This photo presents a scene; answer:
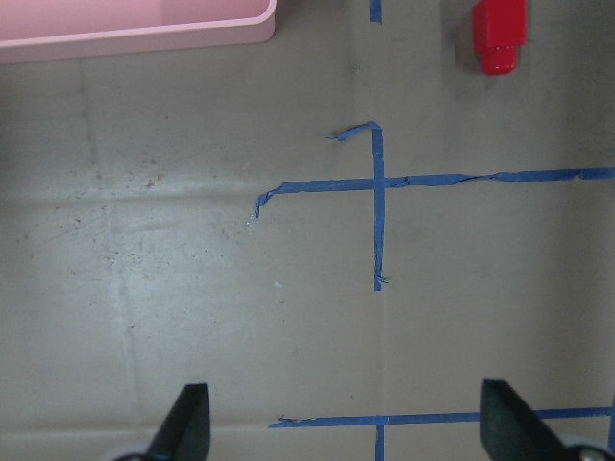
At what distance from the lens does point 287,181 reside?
405 millimetres

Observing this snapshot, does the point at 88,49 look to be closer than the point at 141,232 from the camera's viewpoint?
Yes

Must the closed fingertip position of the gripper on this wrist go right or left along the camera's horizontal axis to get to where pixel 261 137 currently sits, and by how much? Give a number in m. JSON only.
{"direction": "left", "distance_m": 0.054}

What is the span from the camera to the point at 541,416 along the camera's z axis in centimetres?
45.4

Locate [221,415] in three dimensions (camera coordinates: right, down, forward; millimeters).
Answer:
(-90, 189, 456)

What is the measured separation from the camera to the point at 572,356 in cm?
43.9

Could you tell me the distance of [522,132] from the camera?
394mm

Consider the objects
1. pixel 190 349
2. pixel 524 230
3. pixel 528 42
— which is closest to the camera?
pixel 528 42

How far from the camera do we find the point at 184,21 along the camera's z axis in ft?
1.236

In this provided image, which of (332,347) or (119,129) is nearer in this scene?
(119,129)

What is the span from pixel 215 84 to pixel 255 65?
1.48 inches

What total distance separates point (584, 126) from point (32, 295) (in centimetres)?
53.4

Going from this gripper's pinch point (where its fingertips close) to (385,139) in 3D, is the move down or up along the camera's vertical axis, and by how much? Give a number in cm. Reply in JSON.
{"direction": "up", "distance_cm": 13.8}

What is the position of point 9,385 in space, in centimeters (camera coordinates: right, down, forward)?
(-30.5, 15.8, 45.1)

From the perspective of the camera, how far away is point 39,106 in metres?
0.393

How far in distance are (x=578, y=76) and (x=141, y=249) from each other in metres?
0.419

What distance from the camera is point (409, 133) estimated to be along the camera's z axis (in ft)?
1.297

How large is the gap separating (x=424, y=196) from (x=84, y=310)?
0.342 m

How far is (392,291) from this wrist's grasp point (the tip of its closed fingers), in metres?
0.275

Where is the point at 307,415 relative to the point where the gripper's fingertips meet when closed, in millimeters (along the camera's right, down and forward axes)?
(-14, 131, 295)

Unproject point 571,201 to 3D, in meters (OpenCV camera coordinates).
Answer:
(0.239, -0.027, 0.407)

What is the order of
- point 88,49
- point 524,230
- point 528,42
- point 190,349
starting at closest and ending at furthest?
1. point 88,49
2. point 528,42
3. point 524,230
4. point 190,349

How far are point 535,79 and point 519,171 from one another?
0.080 m

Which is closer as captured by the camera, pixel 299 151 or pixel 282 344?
pixel 299 151

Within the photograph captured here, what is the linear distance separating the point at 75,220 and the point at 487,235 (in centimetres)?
38.2

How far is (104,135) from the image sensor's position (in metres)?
0.398

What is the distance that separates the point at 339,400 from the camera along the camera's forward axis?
0.451 metres
